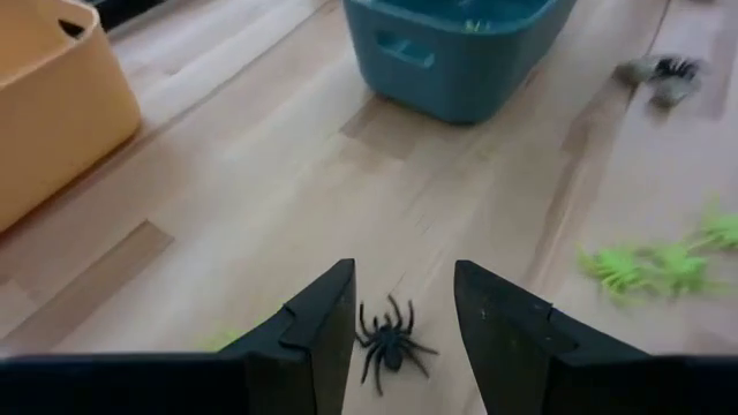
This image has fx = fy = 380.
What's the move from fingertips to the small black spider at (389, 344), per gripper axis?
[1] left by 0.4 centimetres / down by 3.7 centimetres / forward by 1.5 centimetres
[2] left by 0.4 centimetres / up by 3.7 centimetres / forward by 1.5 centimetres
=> 1
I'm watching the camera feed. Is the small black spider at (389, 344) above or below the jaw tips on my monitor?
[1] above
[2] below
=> 2
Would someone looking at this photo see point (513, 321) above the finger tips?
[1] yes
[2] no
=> 2
